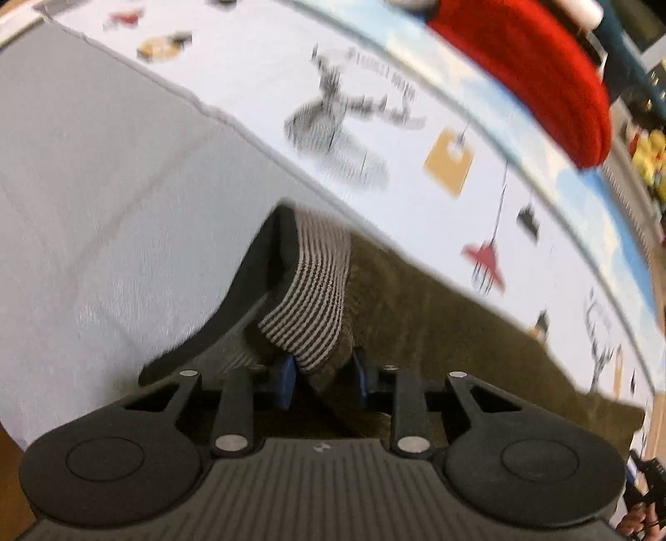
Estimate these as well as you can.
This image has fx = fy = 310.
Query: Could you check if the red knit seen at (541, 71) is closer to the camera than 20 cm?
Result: No.
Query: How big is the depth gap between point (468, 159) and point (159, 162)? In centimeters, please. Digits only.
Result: 16.1
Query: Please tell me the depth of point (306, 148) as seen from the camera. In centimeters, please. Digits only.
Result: 28.2
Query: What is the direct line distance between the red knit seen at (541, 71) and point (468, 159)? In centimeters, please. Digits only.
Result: 41.3
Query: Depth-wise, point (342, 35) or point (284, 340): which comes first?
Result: point (284, 340)
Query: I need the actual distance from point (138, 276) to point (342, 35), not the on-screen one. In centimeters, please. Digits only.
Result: 46.2
